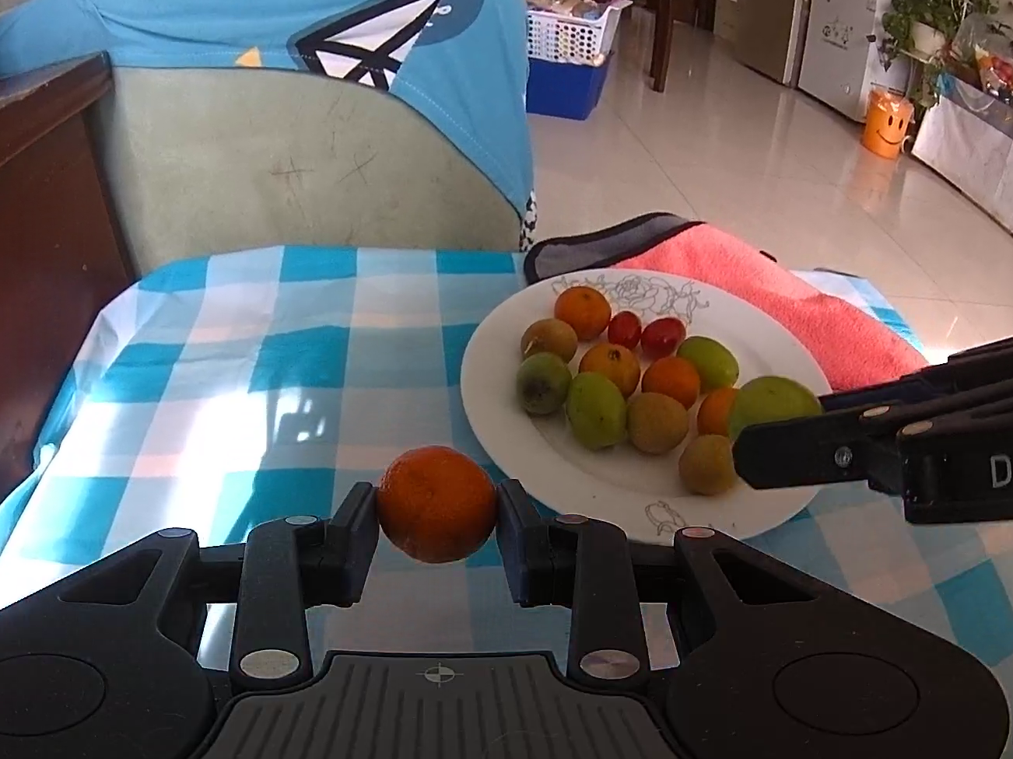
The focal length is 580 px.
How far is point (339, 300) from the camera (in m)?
0.38
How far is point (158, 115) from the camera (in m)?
0.35
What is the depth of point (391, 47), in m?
0.33
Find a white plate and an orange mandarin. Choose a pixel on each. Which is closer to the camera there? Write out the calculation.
White plate: pixel (783, 503), depth ≈ 21.9 cm
Orange mandarin: pixel (437, 503), depth ≈ 13.1 cm
Compare the depths: 13.1 < 21.9
Closer: orange mandarin
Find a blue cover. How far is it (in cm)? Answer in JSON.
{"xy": [285, 51], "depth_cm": 32.9}
